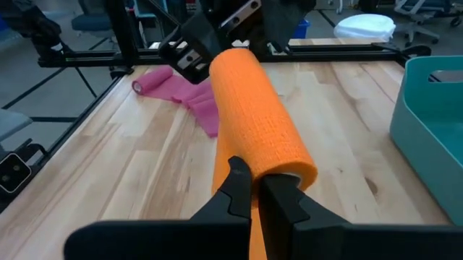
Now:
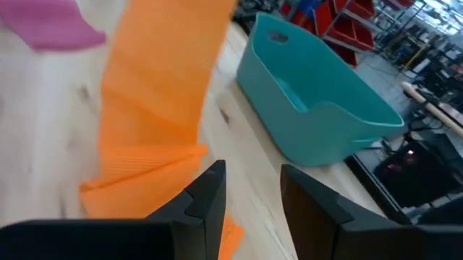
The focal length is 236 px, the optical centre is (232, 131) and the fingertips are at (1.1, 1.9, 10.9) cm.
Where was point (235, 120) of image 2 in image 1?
[386, 191]
